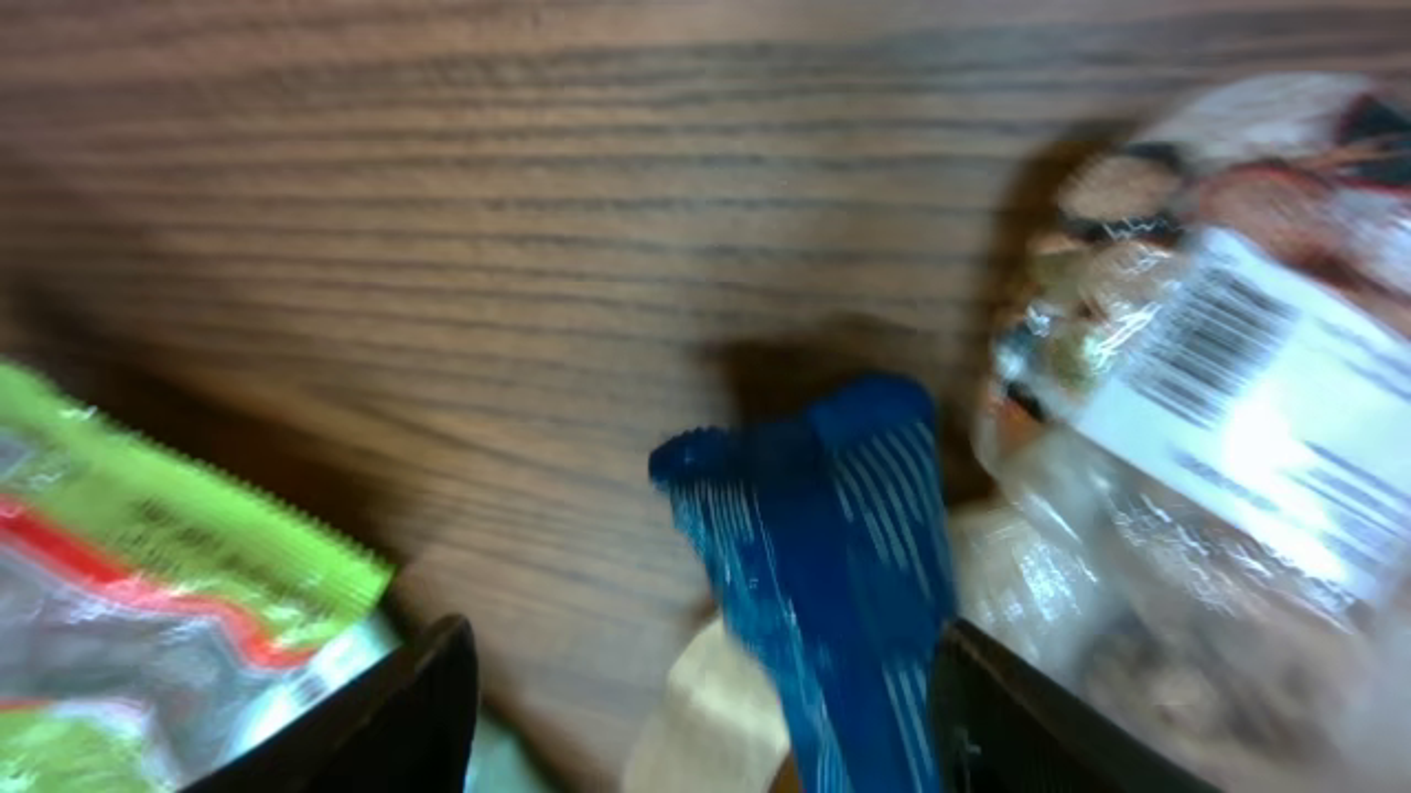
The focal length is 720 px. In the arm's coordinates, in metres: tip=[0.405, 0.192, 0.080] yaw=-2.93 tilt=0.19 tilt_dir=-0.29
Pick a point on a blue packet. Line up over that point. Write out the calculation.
Blue packet: at (805, 492)
Where the gripper would land: (739, 494)
Error right in the picture ≈ 0.013 m
Error up in the picture ≈ 0.000 m
Picture right, in the arm's axes = (cos(yaw), sin(yaw)) = (cos(-2.93), sin(-2.93)) = (-0.978, -0.210)
Picture up, in the arm's axes = (-sin(yaw), cos(yaw)) = (0.210, -0.978)
Move = error right × picture right + error up × picture up = 0.013 × (-0.978, -0.210) + 0.000 × (0.210, -0.978) = (-0.013, -0.003) m
Goal = tip + move = (0.405, 0.192) + (-0.013, -0.003) = (0.392, 0.189) m
Distance to move = √((-0.013)² + (-0.003)²) = 0.013 m
Lined up before the move (within 0.02 m)? 0.013 < 0.02, so yes
